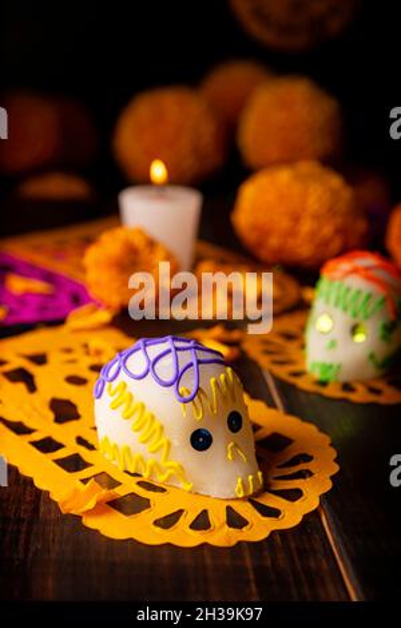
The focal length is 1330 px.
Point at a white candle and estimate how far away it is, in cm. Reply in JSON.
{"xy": [165, 214], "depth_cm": 68.4}
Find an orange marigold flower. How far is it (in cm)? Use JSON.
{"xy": [298, 215], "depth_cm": 67.6}
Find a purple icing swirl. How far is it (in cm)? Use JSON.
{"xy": [153, 364], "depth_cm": 47.6}
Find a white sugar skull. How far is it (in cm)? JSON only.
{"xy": [177, 418], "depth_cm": 46.9}
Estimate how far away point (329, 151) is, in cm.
82.4
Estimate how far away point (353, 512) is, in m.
0.467
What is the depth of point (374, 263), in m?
0.566
